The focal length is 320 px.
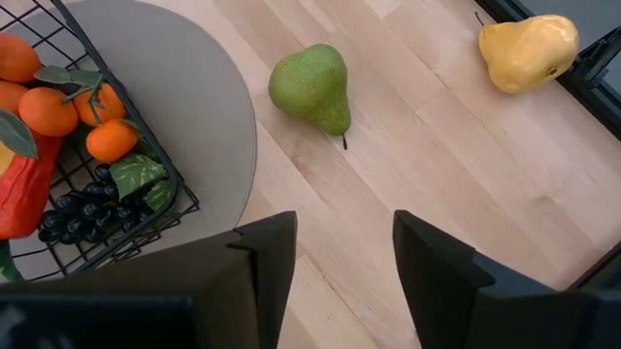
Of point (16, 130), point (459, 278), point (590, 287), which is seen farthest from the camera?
point (590, 287)

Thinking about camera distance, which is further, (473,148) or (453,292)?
(473,148)

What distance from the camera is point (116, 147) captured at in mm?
286

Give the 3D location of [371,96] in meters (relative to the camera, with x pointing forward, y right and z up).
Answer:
(0.355, 0.066, 0.088)

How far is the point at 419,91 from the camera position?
13.99 inches

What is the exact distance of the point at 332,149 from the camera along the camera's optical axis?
34.5cm

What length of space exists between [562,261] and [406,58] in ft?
0.894

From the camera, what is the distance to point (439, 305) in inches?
2.86

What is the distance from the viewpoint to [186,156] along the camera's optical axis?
13.67 inches

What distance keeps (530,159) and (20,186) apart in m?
0.506

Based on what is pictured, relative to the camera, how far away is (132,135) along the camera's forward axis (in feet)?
0.959

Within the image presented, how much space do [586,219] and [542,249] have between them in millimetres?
59

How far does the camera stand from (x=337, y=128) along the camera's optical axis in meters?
0.330

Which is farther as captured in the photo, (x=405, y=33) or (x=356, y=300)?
(x=405, y=33)

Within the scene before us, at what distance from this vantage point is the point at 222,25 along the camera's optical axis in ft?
1.234

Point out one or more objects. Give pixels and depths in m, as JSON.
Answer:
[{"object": "green pear", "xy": [310, 86], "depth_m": 0.292}, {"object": "yellow pear", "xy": [526, 48], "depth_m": 0.300}]

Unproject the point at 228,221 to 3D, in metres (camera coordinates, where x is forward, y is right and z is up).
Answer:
(0.333, -0.089, -0.050)

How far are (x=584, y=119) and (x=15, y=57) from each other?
0.578 m
